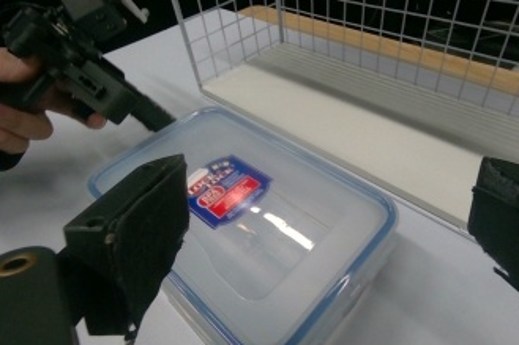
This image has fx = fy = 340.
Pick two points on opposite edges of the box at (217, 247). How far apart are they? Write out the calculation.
Real size ≈ 12.8 cm
Edge pixels: (175, 305), (294, 144)
Apparent size = √((294 - 175)² + (305 - 144)²) = 200 px
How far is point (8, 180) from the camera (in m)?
0.34
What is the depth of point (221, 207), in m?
0.21
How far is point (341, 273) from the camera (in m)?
0.17
